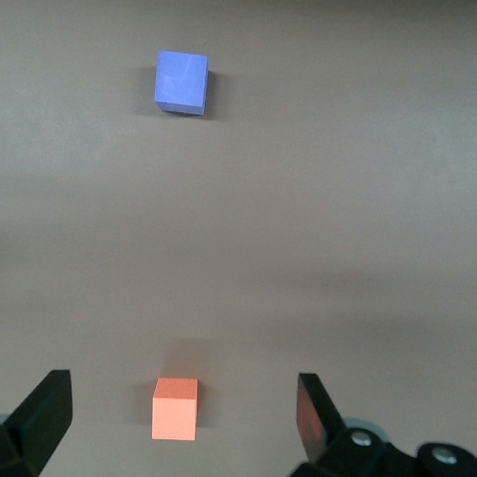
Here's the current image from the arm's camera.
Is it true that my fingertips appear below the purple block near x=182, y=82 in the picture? Yes.
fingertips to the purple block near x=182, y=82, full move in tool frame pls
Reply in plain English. I'd say 2.3 cm left, 21.3 cm up and 32.6 cm forward.
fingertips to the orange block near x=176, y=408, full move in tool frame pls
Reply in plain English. I'd say 3.7 cm left, 21.7 cm down and 34.7 cm forward.
